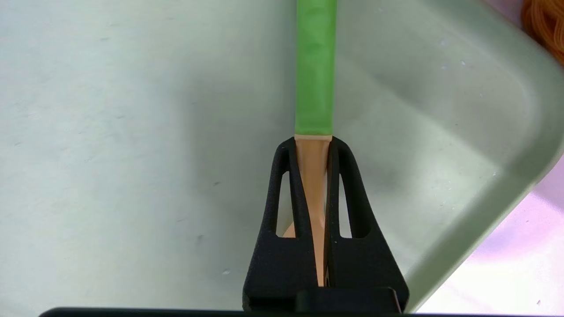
Q: Say whether the spot at (390,42) sits closer to the lens than the spot at (24,293) does. Write 1 for yes and 0 for no.
A: 1
Q: Tell me the distance from the viewpoint to the spot at (398,260). Answer in a sentence.
A: The distance from the camera to the spot at (398,260) comes out to 14.8 cm.
Q: Report the depth value at the spot at (57,205). Answer in a sentence.
A: The picture puts the spot at (57,205) at a depth of 14.3 cm.
Q: i need the depth for the spot at (168,95)
Answer in a sentence.
A: The spot at (168,95) sits 12.8 cm from the camera.
Q: What depth would a depth sensor at the camera report for the spot at (121,123)? Answer in a sentence.
A: Along the camera's viewing axis, the spot at (121,123) is 13.2 cm out.
